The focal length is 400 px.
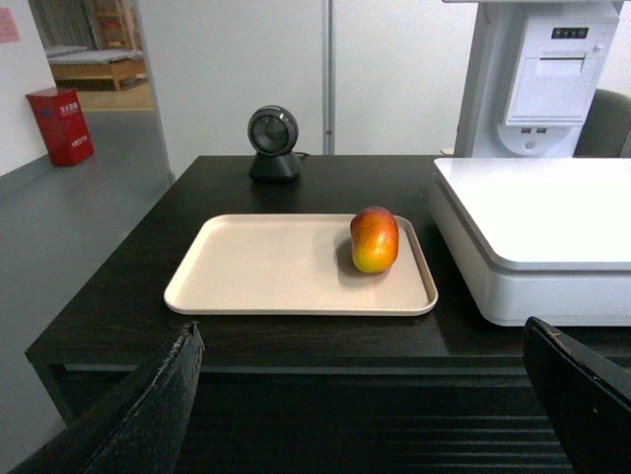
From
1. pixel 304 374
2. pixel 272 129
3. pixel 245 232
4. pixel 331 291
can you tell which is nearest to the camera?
pixel 304 374

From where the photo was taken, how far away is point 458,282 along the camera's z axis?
0.467 meters

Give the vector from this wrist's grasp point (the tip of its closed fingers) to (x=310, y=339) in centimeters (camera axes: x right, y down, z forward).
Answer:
(-2.4, 7.0, 29.7)

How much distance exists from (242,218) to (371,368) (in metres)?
0.325

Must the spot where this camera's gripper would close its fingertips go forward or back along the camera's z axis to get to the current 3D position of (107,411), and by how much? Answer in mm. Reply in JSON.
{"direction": "back", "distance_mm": 30}

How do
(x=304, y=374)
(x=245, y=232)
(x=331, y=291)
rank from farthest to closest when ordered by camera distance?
(x=245, y=232) → (x=331, y=291) → (x=304, y=374)

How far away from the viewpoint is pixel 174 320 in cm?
42.1

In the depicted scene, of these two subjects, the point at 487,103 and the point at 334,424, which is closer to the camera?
the point at 334,424

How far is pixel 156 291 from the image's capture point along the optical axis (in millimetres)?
464

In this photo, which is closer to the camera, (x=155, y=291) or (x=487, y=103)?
(x=155, y=291)

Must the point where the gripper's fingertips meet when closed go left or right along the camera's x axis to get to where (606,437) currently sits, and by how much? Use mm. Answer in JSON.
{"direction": "right", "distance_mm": 45}

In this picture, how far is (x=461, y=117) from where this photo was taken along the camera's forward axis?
0.699 meters

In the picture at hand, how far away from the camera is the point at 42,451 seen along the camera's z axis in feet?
0.207

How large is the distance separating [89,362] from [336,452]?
0.269 m

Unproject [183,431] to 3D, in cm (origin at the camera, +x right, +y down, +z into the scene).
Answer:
(-3.2, 4.2, 9.1)

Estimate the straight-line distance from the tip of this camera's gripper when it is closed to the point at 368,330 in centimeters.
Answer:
31.5

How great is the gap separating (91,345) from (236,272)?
0.564 ft

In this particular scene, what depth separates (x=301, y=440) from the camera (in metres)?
0.417

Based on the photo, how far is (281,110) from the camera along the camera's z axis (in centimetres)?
72.1

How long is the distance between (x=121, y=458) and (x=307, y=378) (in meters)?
0.328

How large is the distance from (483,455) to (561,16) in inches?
22.45

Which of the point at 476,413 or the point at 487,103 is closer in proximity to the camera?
the point at 476,413

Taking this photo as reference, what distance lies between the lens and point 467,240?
42.6cm

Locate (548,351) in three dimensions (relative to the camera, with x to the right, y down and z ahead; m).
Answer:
(0.051, 0.024, 0.089)

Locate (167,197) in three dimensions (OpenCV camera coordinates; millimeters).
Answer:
(-279, -86, 700)

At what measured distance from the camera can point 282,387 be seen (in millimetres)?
386

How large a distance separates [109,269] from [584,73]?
2.327 ft
